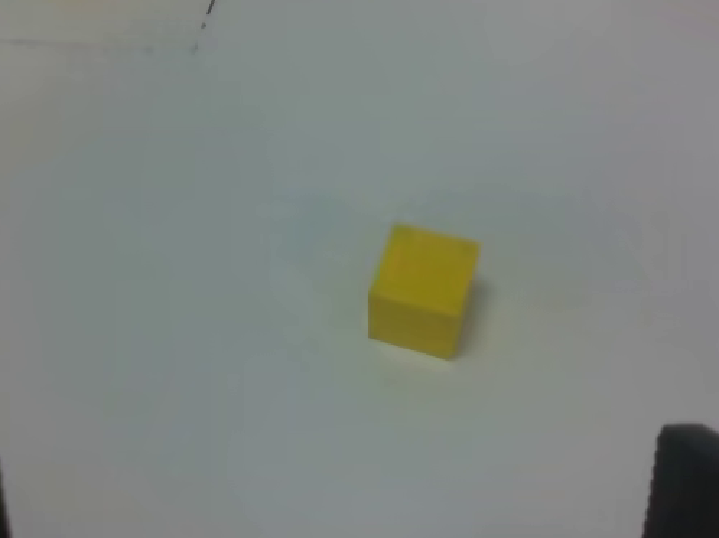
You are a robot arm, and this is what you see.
Q1. After a horizontal flip of this photo, the gripper would be on which side of the yellow cube at <423, 289>: right or left?
A1. right

Q2. After a vertical cut through the gripper's center, which piece, left or right, should I keep to get rid of the yellow cube at <423, 289>?
A2. left

